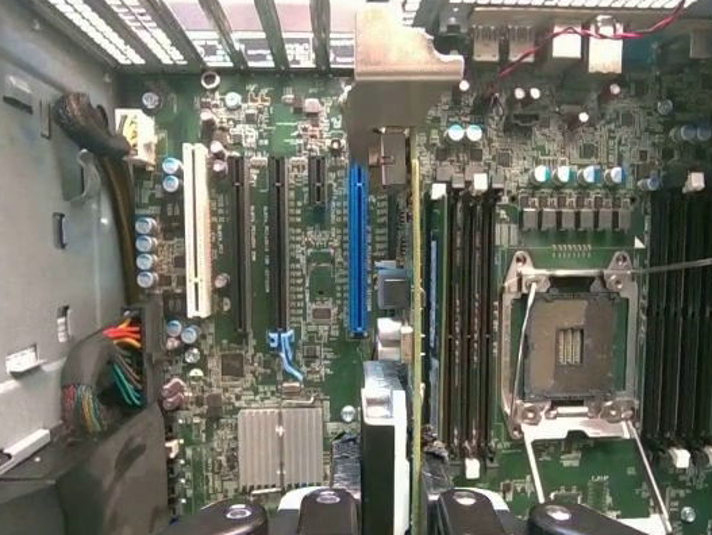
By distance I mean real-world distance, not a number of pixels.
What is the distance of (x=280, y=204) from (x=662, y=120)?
0.685 feet

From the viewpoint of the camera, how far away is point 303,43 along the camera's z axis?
268 millimetres

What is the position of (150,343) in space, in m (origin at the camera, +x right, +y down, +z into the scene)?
(-0.101, 0.038, 0.261)

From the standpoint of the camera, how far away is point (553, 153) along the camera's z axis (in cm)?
28.3

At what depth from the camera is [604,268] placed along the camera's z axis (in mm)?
287

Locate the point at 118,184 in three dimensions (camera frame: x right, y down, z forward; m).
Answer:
(-0.117, -0.041, 0.264)

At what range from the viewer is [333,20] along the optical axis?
21.9cm

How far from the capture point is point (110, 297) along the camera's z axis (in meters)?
0.259

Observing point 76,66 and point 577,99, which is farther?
point 577,99

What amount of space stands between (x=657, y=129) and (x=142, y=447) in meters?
0.303

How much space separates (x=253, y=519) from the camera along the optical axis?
94 mm

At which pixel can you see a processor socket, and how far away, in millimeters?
(576, 337), 286 millimeters

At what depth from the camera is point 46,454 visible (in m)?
0.185

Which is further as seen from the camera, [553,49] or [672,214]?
[672,214]

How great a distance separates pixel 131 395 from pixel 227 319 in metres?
0.059

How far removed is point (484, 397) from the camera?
0.929 ft

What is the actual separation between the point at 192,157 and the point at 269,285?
0.074 meters

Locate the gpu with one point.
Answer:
(389,423)

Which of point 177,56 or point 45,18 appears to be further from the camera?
point 177,56
